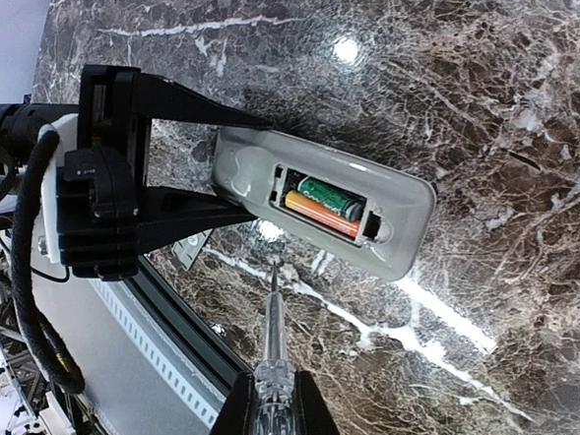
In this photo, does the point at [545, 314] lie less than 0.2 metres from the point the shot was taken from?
Yep.
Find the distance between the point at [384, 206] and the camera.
About 0.142 metres.
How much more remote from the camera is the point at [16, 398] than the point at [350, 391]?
About 1.755 metres.
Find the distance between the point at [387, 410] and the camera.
About 0.193 metres.
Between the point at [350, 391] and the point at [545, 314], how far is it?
About 0.133 metres.
